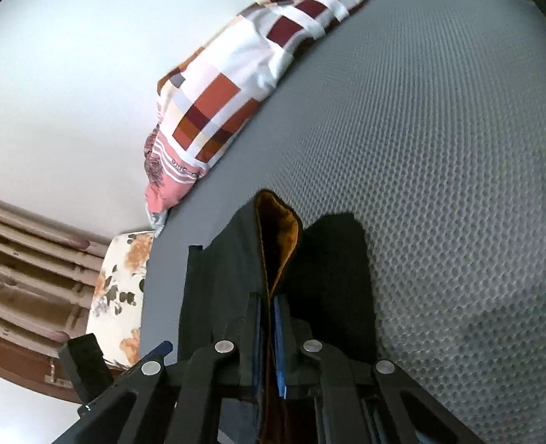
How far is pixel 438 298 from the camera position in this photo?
0.315 ft

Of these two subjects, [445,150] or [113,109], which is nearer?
[445,150]

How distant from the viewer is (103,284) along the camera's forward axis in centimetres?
82.5

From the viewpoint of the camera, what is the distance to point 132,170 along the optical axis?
713 millimetres

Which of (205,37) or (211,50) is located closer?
(211,50)

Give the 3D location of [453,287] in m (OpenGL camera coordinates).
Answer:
(0.092, -0.031, -0.091)

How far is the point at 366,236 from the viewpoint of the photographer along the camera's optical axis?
5.83 inches

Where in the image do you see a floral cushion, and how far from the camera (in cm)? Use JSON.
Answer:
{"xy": [120, 293], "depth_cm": 78.2}

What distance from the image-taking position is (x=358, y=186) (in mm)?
167

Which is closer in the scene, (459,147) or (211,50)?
(459,147)

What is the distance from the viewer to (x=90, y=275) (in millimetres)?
961

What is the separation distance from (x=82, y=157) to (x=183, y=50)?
1.779 ft

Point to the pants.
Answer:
[224,270]

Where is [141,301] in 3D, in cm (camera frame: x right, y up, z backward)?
(-48.9, -29.1, -74.9)

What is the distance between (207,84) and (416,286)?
40.3cm

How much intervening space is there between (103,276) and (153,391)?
1.10 metres

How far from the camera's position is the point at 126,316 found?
72.5 cm

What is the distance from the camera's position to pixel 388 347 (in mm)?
107

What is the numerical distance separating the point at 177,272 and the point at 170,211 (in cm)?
33.9
